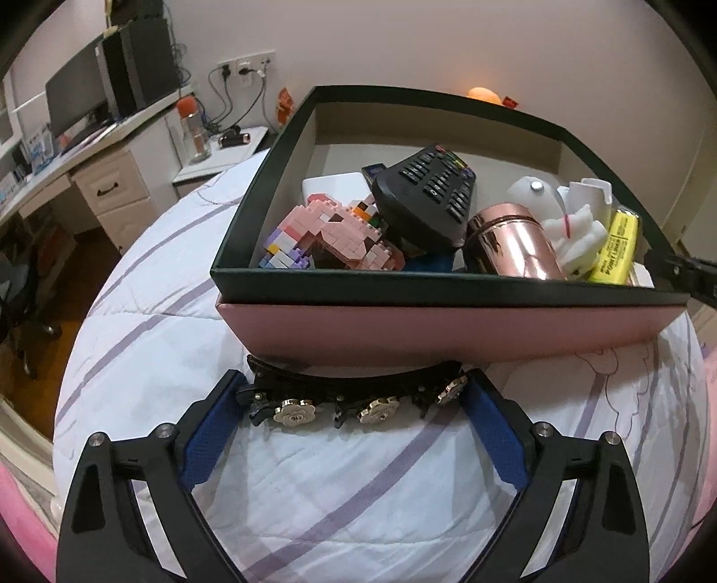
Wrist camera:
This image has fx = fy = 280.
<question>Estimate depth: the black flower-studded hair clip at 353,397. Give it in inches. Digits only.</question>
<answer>3.8</answer>
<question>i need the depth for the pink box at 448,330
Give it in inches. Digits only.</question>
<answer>3.5</answer>
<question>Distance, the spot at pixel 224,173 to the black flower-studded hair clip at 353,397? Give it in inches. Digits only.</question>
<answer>8.6</answer>
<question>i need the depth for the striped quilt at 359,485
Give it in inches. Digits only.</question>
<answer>3.3</answer>
